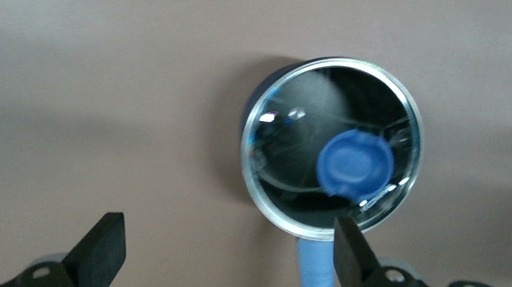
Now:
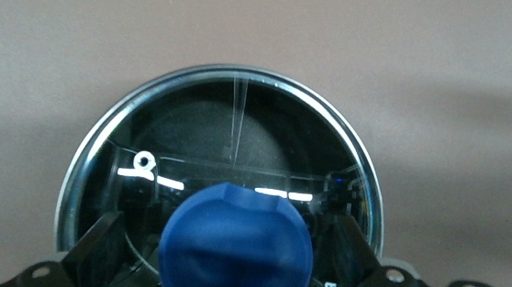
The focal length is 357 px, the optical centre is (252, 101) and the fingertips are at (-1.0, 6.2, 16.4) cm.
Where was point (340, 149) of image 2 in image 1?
[399, 110]
